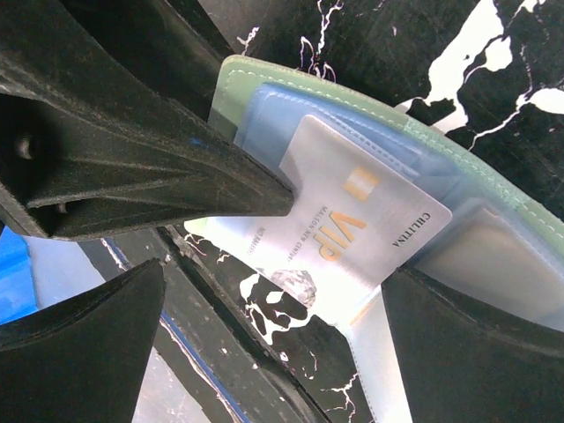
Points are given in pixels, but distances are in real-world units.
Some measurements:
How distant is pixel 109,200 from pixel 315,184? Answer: roughly 6.8cm
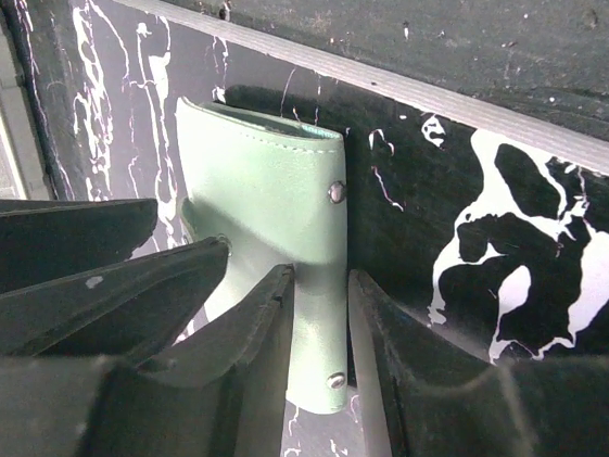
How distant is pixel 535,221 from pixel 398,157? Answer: roughly 3.8cm
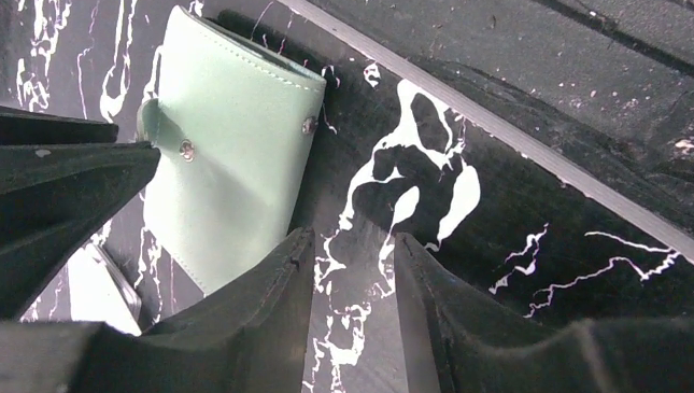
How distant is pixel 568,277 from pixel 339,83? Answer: roughly 9.1cm
